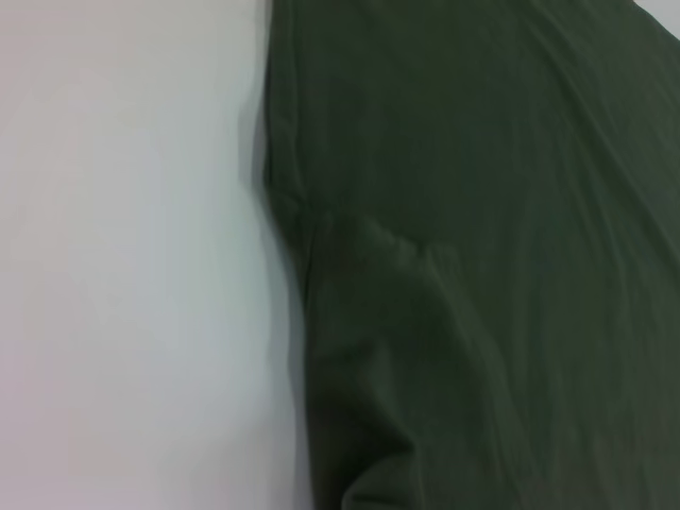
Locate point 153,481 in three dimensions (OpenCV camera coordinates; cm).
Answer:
(-5.4, 6.7, 19.5)

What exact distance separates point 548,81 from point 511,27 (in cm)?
4.6

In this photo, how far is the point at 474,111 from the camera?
386mm

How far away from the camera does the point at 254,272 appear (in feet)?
0.811

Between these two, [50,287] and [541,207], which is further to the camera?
[541,207]

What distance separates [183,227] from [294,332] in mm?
57

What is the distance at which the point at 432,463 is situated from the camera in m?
0.253

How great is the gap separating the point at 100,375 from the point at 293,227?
97 millimetres

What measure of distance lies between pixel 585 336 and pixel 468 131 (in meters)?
0.132

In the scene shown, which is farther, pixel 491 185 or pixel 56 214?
pixel 491 185

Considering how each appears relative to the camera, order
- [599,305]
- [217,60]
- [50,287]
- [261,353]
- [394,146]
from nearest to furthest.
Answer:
1. [50,287]
2. [261,353]
3. [217,60]
4. [394,146]
5. [599,305]

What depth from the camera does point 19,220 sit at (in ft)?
0.667

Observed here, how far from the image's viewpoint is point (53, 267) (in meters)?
0.204

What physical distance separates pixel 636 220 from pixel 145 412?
369 millimetres

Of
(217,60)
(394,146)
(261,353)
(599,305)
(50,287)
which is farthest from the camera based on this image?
(599,305)

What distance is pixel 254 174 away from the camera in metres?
0.267

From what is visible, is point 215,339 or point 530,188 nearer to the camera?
point 215,339

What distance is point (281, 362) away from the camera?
0.779 feet

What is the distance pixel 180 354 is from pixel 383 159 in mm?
148

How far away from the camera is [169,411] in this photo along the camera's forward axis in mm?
206

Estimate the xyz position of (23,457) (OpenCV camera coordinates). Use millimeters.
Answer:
(-84, 54, 178)

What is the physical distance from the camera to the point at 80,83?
237mm

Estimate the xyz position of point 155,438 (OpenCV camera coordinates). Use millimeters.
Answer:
(-54, 55, 201)
